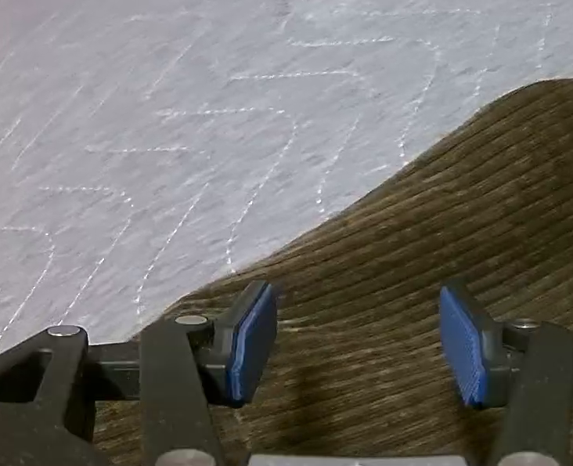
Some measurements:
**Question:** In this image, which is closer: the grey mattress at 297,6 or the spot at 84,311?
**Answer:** That would be the spot at 84,311.

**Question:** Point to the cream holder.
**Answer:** I can't answer that: there isn't a cream holder in the photo.

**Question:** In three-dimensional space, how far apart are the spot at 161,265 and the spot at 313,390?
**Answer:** 12.5 cm

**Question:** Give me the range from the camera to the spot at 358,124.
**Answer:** It's 32.1 cm away.

